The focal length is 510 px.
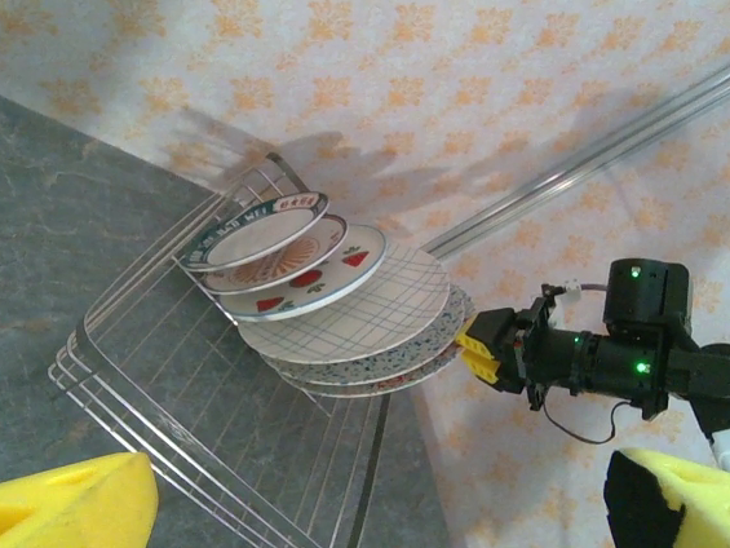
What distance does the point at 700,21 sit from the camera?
650 millimetres

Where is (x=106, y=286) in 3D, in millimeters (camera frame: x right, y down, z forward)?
(-259, 12, 510)

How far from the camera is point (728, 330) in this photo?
677mm

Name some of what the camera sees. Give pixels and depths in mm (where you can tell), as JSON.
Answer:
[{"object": "dish rack", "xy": [185, 403], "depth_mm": 517}, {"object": "plates", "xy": [340, 308]}]

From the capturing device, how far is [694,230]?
2.403 ft

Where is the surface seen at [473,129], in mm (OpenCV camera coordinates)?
(157, -207, 735)

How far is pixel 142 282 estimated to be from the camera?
54.2cm

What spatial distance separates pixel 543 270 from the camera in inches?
33.72

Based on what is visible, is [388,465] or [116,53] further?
[388,465]

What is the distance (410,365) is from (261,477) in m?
0.205

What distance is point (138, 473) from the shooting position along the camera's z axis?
8.9 cm

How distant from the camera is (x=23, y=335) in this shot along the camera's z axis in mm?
425

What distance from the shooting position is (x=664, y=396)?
429 mm

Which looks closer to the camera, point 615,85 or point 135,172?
point 135,172

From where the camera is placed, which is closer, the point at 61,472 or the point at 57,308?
the point at 61,472

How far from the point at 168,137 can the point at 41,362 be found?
30.8 centimetres

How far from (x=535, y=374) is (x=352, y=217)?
45.1 cm

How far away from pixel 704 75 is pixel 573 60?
0.245 metres
